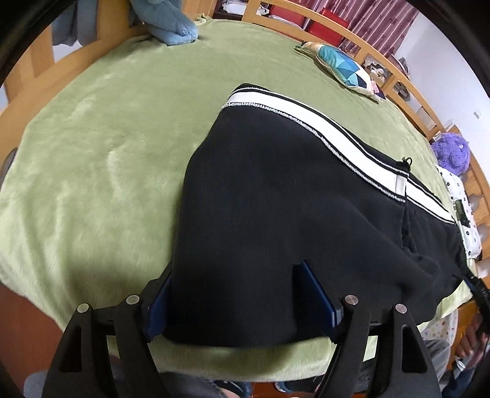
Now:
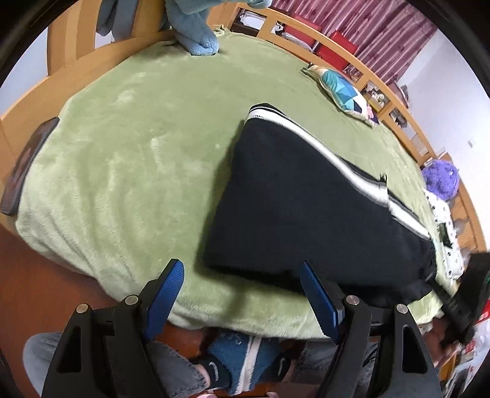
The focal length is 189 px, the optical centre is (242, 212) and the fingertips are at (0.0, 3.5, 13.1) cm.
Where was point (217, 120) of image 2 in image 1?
[194, 113]
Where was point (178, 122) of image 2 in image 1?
[144, 124]
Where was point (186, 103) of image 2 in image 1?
[156, 99]
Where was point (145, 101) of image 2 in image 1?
[105, 106]
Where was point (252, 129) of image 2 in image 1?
[230, 117]
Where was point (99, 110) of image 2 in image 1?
[53, 129]
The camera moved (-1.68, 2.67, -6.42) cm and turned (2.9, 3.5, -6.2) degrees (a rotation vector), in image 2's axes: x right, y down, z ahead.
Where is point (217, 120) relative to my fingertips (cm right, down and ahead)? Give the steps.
In image 1: (194, 113)
Lens distortion: large, but it mostly cancels out here
Corrected for the turn = (194, 113) rotated by (-2.9, -3.5, 6.2) degrees = (193, 118)
Disparity in x = 193 − 217 = -24 px
Pixels from centre = 193 − 242 = -49 px
Depth = (focal length × move right − pixels from centre × move ahead) / disparity = (189 × (-1.68) − (-49) × (-6.42)) / (-24) = (-317.52 − 314.58) / (-24) = -632.1 / (-24) = 26.3 cm
Right of the camera ≈ -3.8 cm
Down from the camera ≈ -14.2 cm
From the fingertips = (right, down, depth) − fingertips = (-3.8, -14.2, 26.3) − (0.0, 3.5, 13.1) = (-3.8, -17.7, 13.2) cm
Is that point where the fingertips would close? no
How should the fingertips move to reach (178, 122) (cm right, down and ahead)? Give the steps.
In image 1: (144, 124)
Lens distortion: too large to triangulate
Estimated depth ≈ 22.4 cm
Right of the camera ≈ -8.6 cm
Down from the camera ≈ -12.3 cm
From the fingertips = (right, down, depth) − fingertips = (-8.6, -12.3, 22.4) − (0.0, 3.5, 13.1) = (-8.6, -15.8, 9.3) cm
Is that point where the fingertips would close? no
